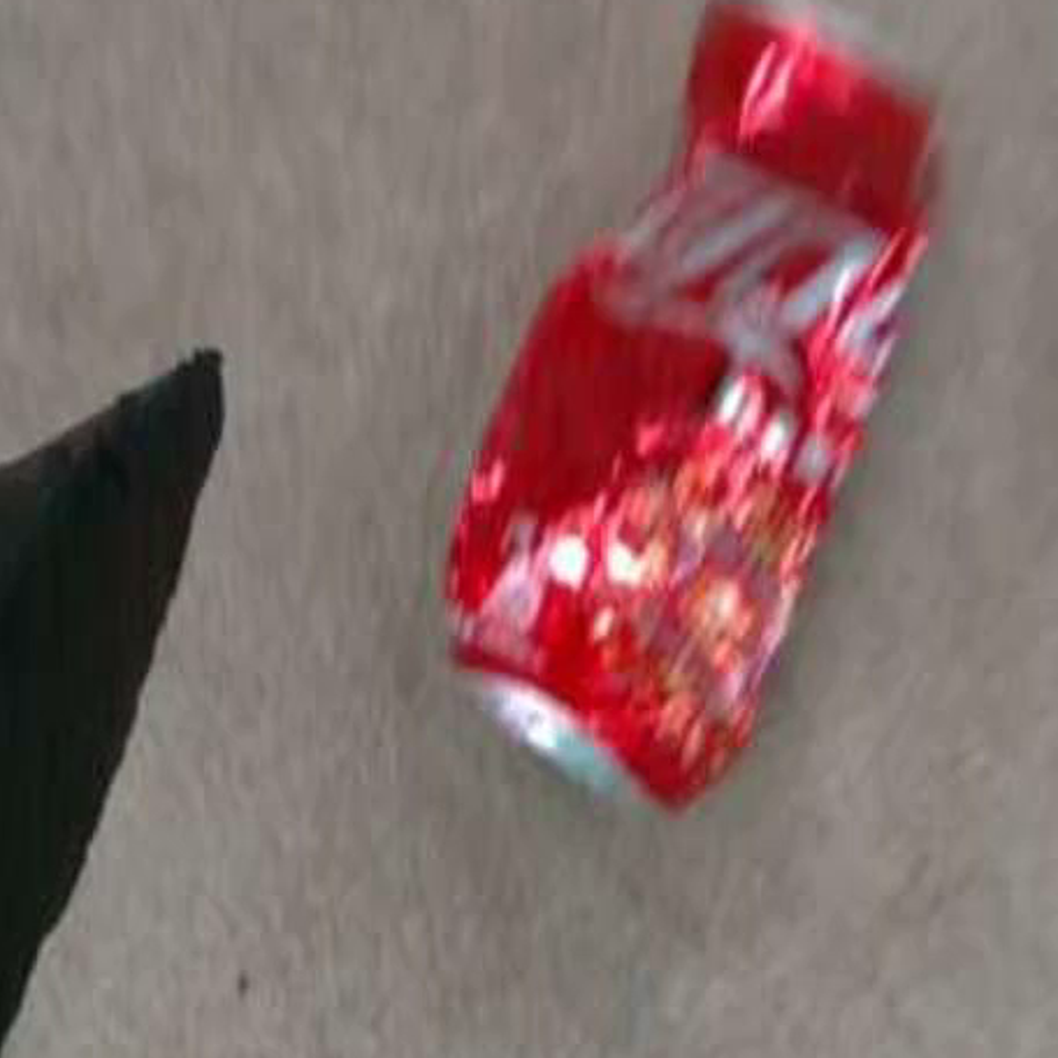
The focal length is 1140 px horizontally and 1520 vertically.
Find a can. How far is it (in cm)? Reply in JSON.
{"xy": [690, 486], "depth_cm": 22.0}
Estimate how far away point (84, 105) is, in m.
0.298
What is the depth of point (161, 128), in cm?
29.3
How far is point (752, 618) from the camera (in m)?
0.223
